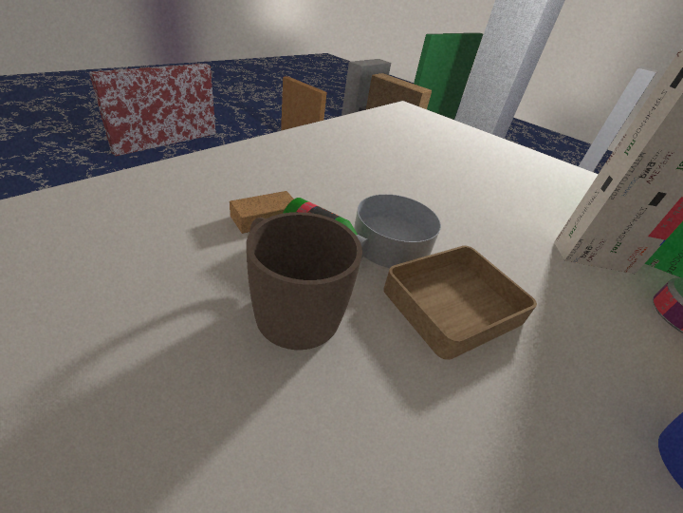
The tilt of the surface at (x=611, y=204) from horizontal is 90°.
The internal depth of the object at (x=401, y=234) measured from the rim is 1.4 inches.
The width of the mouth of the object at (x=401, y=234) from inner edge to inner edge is 4.1 inches.
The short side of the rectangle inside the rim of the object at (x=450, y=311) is 4.1 inches.
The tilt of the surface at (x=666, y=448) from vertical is 8°.
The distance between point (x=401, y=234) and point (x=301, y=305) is 9.5 inches.
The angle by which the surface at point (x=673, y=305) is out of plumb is 1°.
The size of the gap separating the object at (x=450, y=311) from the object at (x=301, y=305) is 2.2 inches.
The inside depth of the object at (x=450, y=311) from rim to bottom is 1.0 inches.
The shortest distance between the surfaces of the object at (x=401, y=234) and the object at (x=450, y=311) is 0.4 inches.
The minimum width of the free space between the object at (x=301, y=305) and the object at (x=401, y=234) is 3.1 inches.
